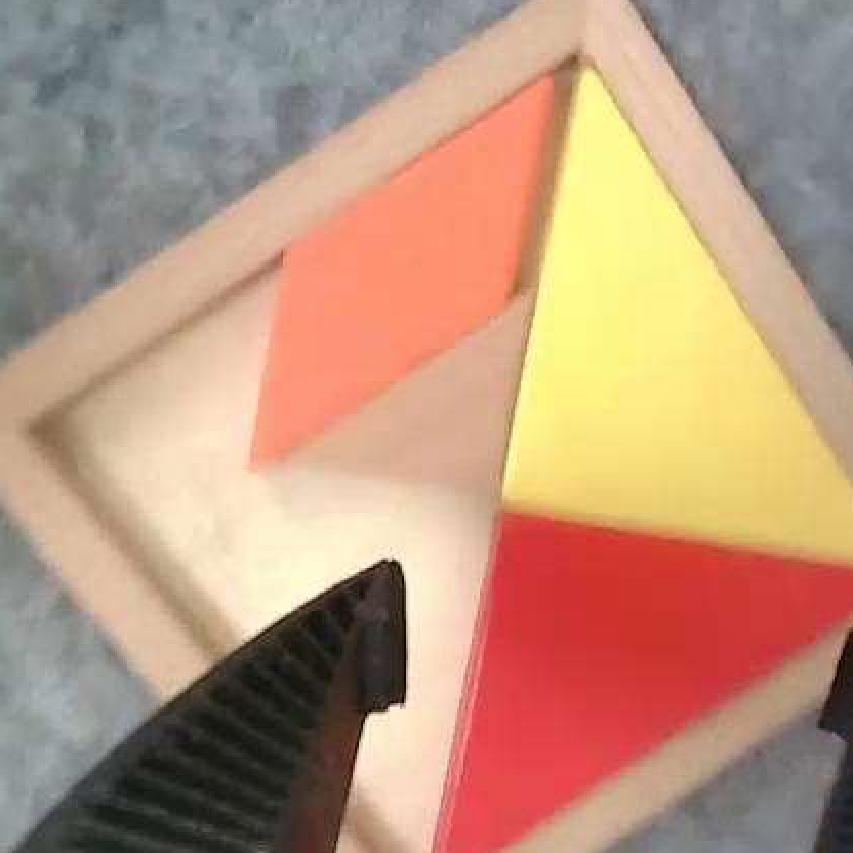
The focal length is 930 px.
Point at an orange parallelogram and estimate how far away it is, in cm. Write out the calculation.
Pixel: (404, 263)
Endpoints: (356, 196), (456, 342)
Apparent span = √((456 − 356)² + (342 − 196)²) = 177 px
Real span ≈ 2.7 cm
Depth = focal length × real span ÷ apparent span = 930 × 2.7 ÷ 177 = 14.2 cm
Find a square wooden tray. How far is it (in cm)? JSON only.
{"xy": [281, 220], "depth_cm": 14.5}
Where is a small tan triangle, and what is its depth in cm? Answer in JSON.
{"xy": [425, 417], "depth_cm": 15.1}
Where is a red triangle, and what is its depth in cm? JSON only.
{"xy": [620, 655], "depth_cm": 15.4}
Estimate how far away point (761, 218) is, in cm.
14.8
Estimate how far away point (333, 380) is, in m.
0.150
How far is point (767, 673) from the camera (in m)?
0.156
